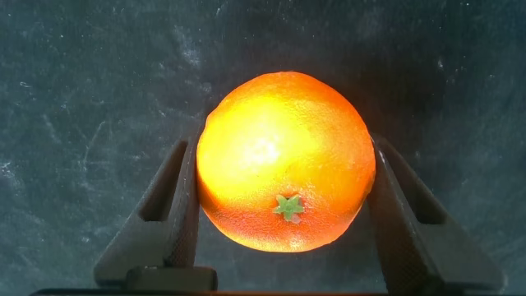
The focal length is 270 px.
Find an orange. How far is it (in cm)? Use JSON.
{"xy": [285, 153], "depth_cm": 8.4}
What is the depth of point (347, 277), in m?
0.197
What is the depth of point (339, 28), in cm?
11.2
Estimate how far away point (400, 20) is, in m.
0.112
